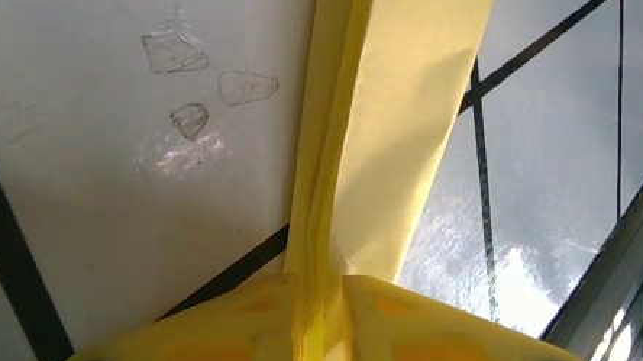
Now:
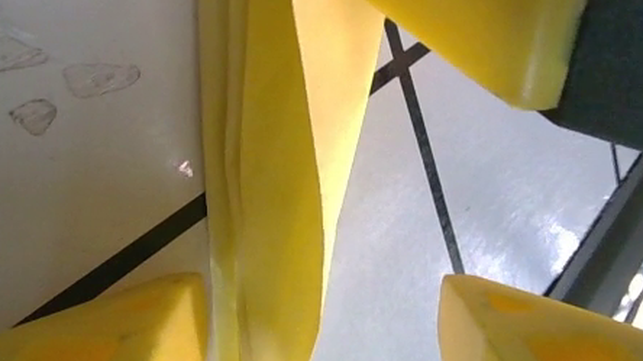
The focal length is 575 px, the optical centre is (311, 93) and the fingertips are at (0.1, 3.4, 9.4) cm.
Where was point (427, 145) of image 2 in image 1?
[485, 174]
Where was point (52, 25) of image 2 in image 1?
[216, 30]
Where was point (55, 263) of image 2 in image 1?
[187, 267]
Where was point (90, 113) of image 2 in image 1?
[234, 121]
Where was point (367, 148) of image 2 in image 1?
[441, 172]
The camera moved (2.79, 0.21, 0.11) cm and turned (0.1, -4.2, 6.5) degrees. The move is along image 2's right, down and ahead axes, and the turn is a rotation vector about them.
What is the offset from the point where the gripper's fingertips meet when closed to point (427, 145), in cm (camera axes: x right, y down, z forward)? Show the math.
In image 1: (485, 174)
Lens distortion: small
With the camera's turn undone = (485, 174) rotated by (-0.1, 4.2, -6.5) degrees = (541, 154)
Parallax in x = 541 - 427 = 114 px
Pixels from centre = 541 - 311 = 230 px
Depth = (focal length * move right - pixels from centre * move ahead) / parallax = (575 * 2.79 - 230 * 0.11) / 114 = (1604.25 - 25.3) / 114 = 1578.95 / 114 = 13.9 cm
Right of the camera = (x - centre x) * depth / focal length = (427 - 311) * 13.9 / 575 = 2.8 cm
Down from the camera = (y - centre y) * depth / focal length = (145 - 93) * 13.9 / 575 = 1.3 cm
Offset = (right, down, depth) - fingertips = (2.8, 1.3, 13.9) - (0.1, 3.4, 9.4) = (2.7, -2.1, 4.5) cm
Between the fingers? no
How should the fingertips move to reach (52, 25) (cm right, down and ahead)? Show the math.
In image 1: (216, 30)
Lens distortion: small
With the camera's turn undone = (216, 30) rotated by (-0.1, 4.2, -6.5) degrees = (252, 40)
Parallax in x = 252 - 52 = 200 px
Pixels from centre = 252 - 311 = -59 px
Depth = (focal length * move right - pixels from centre * move ahead) / parallax = (575 * 2.79 - (-59) * 0.11) / 200 = (1604.25 - (-6.49)) / 200 = 1610.74 / 200 = 8.1 cm
Right of the camera = (x - centre x) * depth / focal length = (52 - 311) * 8.1 / 575 = -3.6 cm
Down from the camera = (y - centre y) * depth / focal length = (25 - 93) * 8.1 / 575 = -1.0 cm
Offset = (right, down, depth) - fingertips = (-3.6, -1.0, 8.1) - (0.1, 3.4, 9.4) = (-3.7, -4.4, -1.3) cm
Between the fingers? no
